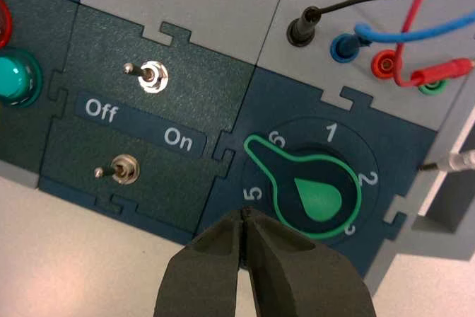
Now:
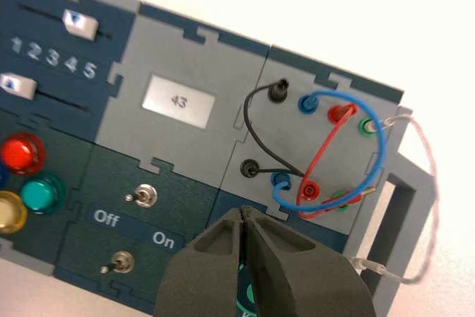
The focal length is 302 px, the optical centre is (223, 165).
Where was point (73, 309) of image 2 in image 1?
[76, 240]
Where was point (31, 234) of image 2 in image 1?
[5, 134]
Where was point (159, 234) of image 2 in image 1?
[172, 131]
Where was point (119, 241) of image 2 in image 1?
[120, 141]
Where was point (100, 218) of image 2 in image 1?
[93, 111]
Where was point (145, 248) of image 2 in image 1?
[153, 151]
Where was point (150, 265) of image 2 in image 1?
[162, 174]
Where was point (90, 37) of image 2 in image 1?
out of view
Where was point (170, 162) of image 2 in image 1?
[187, 27]
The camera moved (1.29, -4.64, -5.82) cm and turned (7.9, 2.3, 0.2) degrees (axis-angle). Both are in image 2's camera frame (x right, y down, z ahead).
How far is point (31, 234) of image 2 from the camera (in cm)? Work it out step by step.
Match in image 1: (5, 134)
Lens distortion: small
With the camera's turn undone = (5, 134) rotated by (-7.9, -2.3, -0.2) degrees = (-13, 176)
Parallax in y = 176 - 234 = -58 px
Pixels from centre = 176 - 165 = 11 px
Depth = (focal length * move down - pixels from centre * move ahead) / parallax = (302 * (-4.64) - 11 * (-5.82)) / (-58) = (-1401.28 - (-64.02)) / (-58) = -1337.26 / (-58) = 23.1 cm
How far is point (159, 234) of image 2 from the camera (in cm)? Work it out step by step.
Match in image 1: (172, 131)
Lens distortion: small
With the camera's turn undone = (172, 131) rotated by (-7.9, -2.3, -0.2) degrees = (160, 173)
Parallax in y = 173 - 234 = -61 px
Pixels from centre = 173 - 165 = 8 px
Depth = (focal length * move down - pixels from centre * move ahead) / parallax = (302 * (-4.64) - 8 * (-5.82)) / (-61) = (-1401.28 - (-46.56)) / (-61) = -1354.72 / (-61) = 22.2 cm
